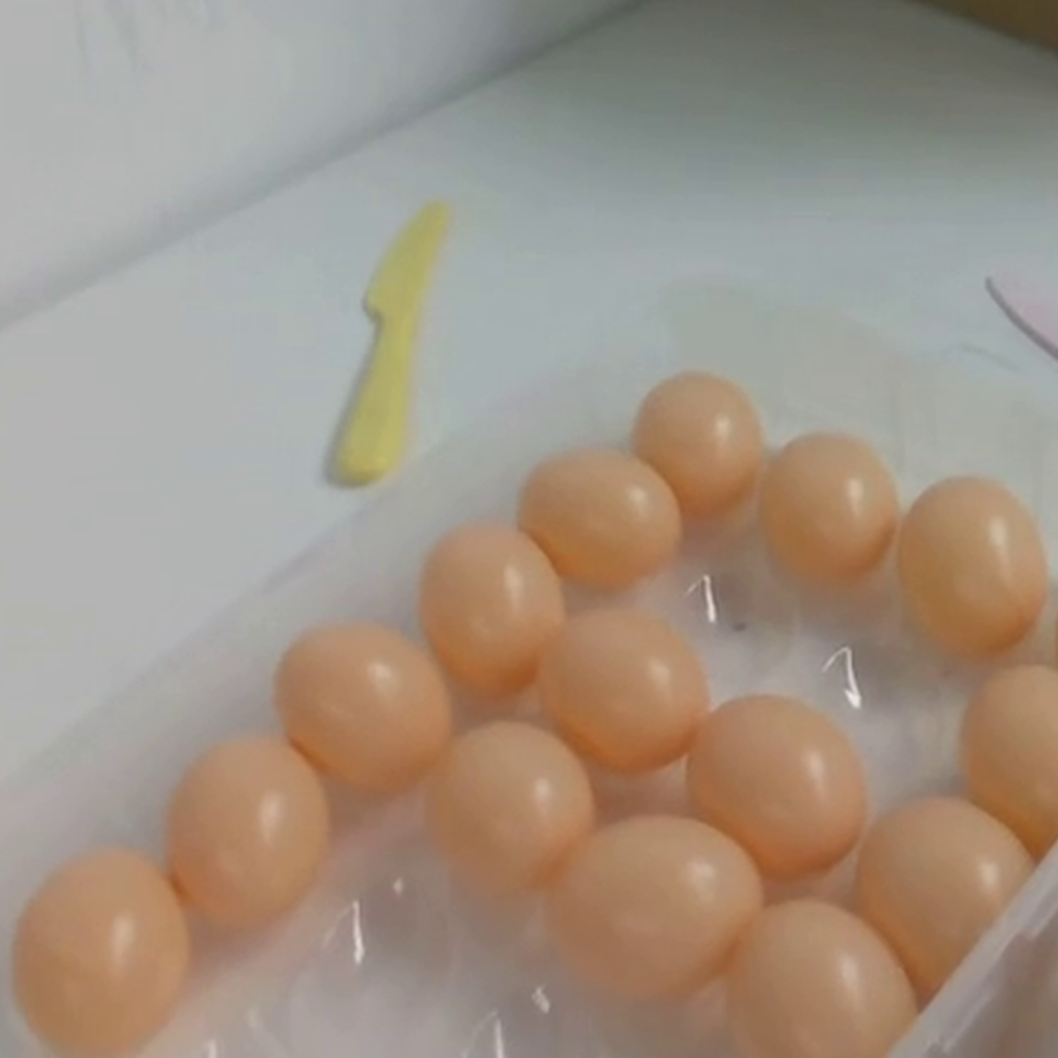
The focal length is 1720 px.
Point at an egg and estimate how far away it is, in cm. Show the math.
Location: (103, 932)
Edges: (12, 953), (188, 953)
Size in pixels = 188 − 12 = 176 px
Actual size ≈ 4.1 cm
Depth = focal length × actual size ÷ size in pixels = 1720 × 4.1 ÷ 176 = 40.1 cm
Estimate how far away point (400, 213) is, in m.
0.77
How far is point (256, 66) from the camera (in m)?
0.77
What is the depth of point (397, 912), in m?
0.45
